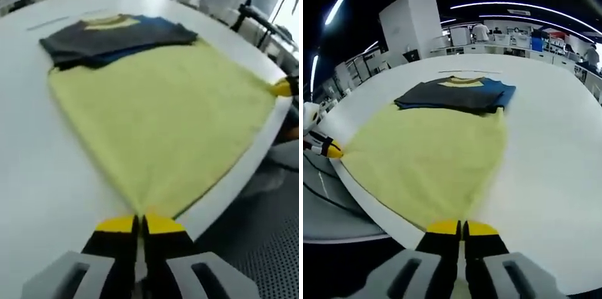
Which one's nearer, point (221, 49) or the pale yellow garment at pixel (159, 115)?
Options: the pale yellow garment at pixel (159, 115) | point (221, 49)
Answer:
the pale yellow garment at pixel (159, 115)
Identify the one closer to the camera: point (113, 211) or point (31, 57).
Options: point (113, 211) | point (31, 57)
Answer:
point (113, 211)
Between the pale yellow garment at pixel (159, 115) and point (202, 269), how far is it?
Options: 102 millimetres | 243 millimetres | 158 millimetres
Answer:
158 millimetres
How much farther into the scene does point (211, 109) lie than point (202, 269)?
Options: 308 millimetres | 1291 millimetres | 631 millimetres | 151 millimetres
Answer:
151 millimetres
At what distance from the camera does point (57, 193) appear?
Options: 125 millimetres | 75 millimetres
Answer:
125 millimetres
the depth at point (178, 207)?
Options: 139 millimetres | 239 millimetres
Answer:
139 millimetres
